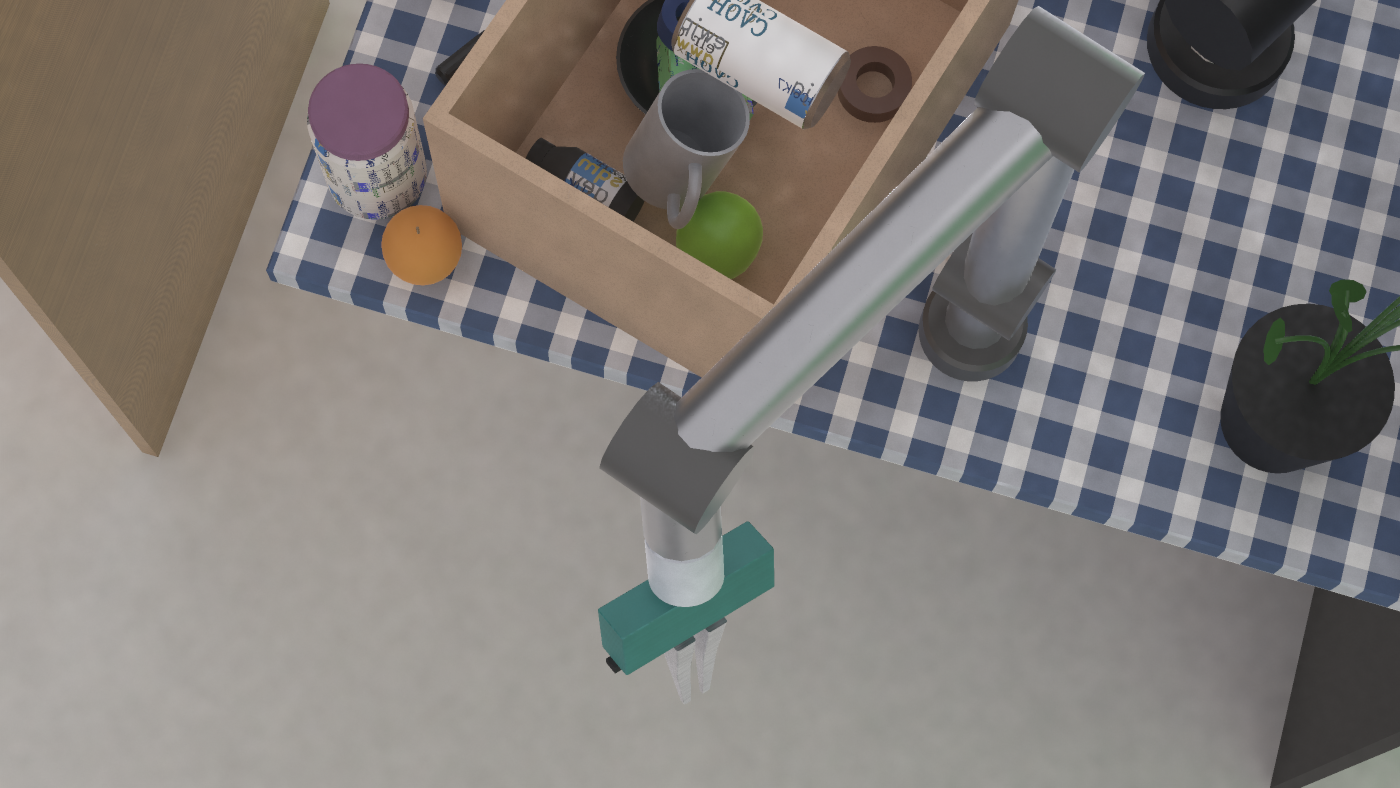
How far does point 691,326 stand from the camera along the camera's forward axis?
172.2cm

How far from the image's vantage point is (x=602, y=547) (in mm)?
2661

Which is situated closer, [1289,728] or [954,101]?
[954,101]

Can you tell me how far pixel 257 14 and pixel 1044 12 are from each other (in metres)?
1.493

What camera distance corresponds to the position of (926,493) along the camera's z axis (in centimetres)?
269.0

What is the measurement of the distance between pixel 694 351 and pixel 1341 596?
1.070m

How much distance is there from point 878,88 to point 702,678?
1.921 ft

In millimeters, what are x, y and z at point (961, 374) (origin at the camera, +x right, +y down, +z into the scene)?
(207, -15, 1814)

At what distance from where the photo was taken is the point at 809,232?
6.108ft

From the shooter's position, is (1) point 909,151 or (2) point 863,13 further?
(2) point 863,13

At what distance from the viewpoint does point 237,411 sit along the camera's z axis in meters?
2.696

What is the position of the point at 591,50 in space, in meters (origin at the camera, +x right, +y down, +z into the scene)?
(-0.090, -0.285, 1.902)

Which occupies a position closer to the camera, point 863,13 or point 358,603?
point 863,13

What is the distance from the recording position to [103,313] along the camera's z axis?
2.333 m

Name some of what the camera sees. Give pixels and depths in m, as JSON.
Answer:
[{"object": "mug", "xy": [696, 125], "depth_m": 1.801}, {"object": "can", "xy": [763, 56], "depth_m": 1.681}]

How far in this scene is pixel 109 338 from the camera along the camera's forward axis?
7.792 ft

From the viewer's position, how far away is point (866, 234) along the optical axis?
128.7 cm

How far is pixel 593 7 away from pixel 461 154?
0.797ft
